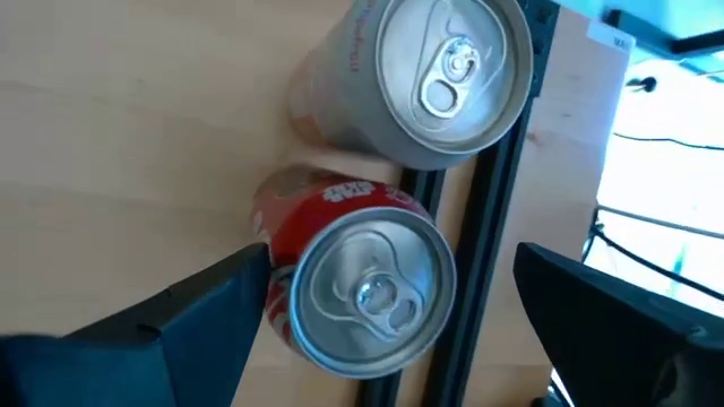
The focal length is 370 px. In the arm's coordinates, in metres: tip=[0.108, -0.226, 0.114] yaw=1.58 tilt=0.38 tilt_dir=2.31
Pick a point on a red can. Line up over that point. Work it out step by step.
Red can: pixel (364, 291)
Where the gripper would land: (389, 260)
Offset right in the image ~ -0.009 m
Offset up in the image ~ -0.009 m
Image right, in the arm's axes = (cos(yaw), sin(yaw)) = (cos(1.58), sin(1.58)) = (-0.009, 1.000)
Image up, in the arm's axes = (-sin(yaw), cos(yaw)) = (-1.000, -0.009)
Move = offset right * image right + offset up * image up = -0.009 * (-0.009, 1.000) + (-0.009) * (-1.000, -0.009) = (0.009, -0.009) m
New position = tip + move = (0.108, -0.226) + (0.009, -0.009) = (0.117, -0.235) m
Length of the move = sqrt(0.009**2 + (-0.009)**2) = 0.013 m
Lined up before the move (within 0.02 m)? 0.013 < 0.02, so yes
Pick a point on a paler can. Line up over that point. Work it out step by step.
Paler can: pixel (446, 69)
Where the gripper would land: (389, 260)
Offset right in the image ~ 0.020 m
Offset up in the image ~ 0.061 m
Image right, in the arm's axes = (cos(yaw), sin(yaw)) = (cos(1.58), sin(1.58)) = (-0.009, 1.000)
Image up, in the arm's axes = (-sin(yaw), cos(yaw)) = (-1.000, -0.009)
Move = offset right * image right + offset up * image up = 0.020 * (-0.009, 1.000) + 0.061 * (-1.000, -0.009) = (-0.061, 0.019) m
New position = tip + move = (0.108, -0.226) + (-0.061, 0.019) = (0.047, -0.207) m
Length of the move = sqrt((-0.061)**2 + 0.019**2) = 0.064 m
Lined up before the move (within 0.02 m)? 0.064 >= 0.02, so no
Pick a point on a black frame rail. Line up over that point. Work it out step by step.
Black frame rail: pixel (487, 226)
Where the gripper would land: (389, 260)
Offset right in the image ~ 0.113 m
Offset up in the image ~ -0.012 m (measured in the arm's xy plane; from this camera angle, the point appears above the landing spot)
Image right, in the arm's axes = (cos(yaw), sin(yaw)) = (cos(1.58), sin(1.58)) = (-0.009, 1.000)
Image up, in the arm's axes = (-sin(yaw), cos(yaw)) = (-1.000, -0.009)
Move = offset right * image right + offset up * image up = 0.113 * (-0.009, 1.000) + (-0.012) * (-1.000, -0.009) = (0.011, 0.113) m
New position = tip + move = (0.108, -0.226) + (0.011, 0.113) = (0.119, -0.113) m
Length of the move = sqrt(0.011**2 + 0.113**2) = 0.114 m
Lined up before the move (within 0.02 m)? 0.114 >= 0.02, so no
